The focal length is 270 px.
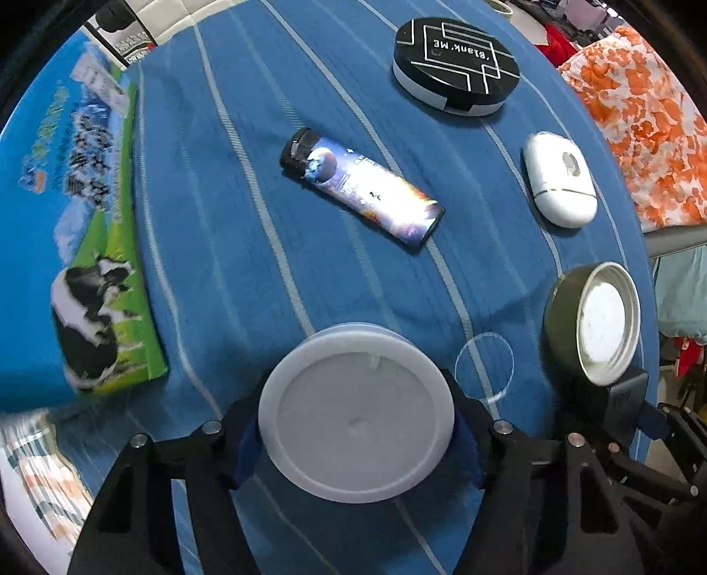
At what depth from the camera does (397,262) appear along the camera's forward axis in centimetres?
11.5

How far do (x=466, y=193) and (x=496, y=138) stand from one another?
1.71 inches

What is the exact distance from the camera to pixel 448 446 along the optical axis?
0.085 metres

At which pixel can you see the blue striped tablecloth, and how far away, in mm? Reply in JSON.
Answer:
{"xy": [248, 247], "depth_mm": 116}

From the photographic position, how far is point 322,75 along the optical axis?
0.115 metres

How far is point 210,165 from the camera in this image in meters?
0.116

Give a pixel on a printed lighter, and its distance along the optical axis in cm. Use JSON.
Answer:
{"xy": [360, 194], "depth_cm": 10.8}

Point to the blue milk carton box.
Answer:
(66,247)

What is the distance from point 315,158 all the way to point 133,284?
11.0 cm

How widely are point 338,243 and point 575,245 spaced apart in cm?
13.1

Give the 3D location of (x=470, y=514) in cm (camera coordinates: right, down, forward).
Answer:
(7.0, 12.7, 11.4)

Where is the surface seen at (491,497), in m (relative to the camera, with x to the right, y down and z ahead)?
(0.033, 0.047, 0.047)

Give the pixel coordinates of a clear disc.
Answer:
(484, 367)

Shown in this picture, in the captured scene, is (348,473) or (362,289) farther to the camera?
(362,289)

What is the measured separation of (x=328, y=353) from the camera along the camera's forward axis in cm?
8.3

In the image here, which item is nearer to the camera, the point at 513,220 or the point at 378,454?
the point at 378,454

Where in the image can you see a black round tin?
[455, 66]

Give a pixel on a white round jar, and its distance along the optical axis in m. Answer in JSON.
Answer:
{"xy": [355, 416], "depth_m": 0.084}

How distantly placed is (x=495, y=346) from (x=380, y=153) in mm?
105

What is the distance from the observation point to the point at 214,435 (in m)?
0.070

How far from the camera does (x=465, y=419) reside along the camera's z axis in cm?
8.0

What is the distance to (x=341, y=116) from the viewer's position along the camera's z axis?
11.5 cm
